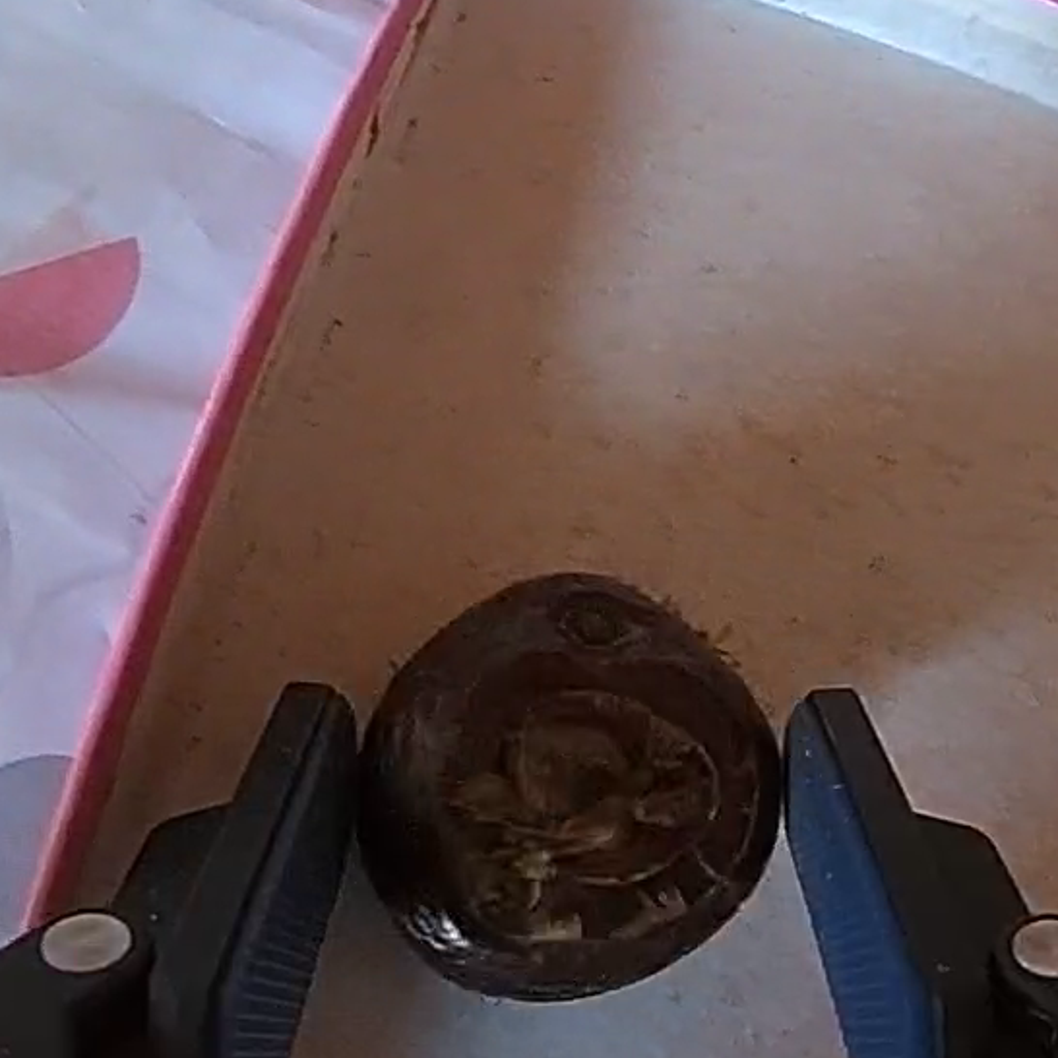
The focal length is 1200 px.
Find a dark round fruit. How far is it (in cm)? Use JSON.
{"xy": [568, 770], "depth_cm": 10.5}
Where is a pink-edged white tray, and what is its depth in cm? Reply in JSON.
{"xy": [762, 247], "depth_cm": 18.8}
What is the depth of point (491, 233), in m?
0.176
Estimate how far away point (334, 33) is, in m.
0.199
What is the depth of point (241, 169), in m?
0.179
